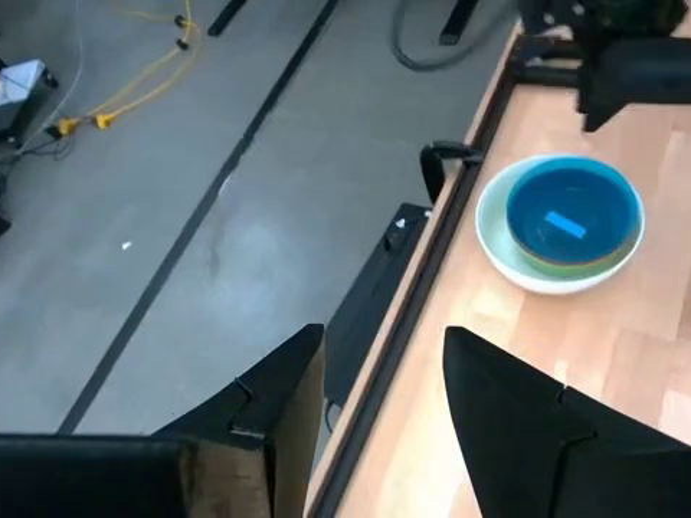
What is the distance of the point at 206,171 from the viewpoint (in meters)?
2.094

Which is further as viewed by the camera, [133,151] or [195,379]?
[133,151]

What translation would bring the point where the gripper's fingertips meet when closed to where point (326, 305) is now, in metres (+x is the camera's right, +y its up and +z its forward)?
(-0.076, -0.140, 1.487)

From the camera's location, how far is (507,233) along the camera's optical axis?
53.6 centimetres

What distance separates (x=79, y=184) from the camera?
2.309 m

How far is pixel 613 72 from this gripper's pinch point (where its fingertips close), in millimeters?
297

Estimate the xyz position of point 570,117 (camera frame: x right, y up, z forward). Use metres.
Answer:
(0.293, 0.185, 0.610)

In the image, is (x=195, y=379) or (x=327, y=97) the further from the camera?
(x=327, y=97)

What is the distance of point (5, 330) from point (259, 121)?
1.441m

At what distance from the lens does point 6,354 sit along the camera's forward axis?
1893mm

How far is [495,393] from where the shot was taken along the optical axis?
77 millimetres

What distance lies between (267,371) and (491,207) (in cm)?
51.2

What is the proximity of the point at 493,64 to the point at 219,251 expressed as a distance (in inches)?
53.20

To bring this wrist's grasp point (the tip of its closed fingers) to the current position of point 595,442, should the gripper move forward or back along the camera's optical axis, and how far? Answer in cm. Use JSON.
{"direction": "back", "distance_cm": 5.2}

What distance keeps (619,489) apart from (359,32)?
250.6cm

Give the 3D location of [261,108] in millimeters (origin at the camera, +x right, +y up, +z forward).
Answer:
(-400, 711, 2203)

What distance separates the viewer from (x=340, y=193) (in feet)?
5.969

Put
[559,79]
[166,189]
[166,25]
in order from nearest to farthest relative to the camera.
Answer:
[559,79], [166,189], [166,25]

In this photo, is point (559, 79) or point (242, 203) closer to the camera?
point (559, 79)

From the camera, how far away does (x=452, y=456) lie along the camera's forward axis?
452 millimetres

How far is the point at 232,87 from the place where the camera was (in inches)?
92.56

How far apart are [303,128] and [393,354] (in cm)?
170.4

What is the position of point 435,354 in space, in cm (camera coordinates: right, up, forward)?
(9.7, -10.4, 50.6)

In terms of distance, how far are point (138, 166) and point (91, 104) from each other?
29.18 inches

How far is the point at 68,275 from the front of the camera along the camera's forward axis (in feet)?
6.629

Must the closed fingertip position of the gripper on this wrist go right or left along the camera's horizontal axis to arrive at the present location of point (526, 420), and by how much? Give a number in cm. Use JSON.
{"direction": "right", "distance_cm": 1.8}

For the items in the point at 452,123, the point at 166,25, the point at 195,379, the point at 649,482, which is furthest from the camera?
the point at 166,25
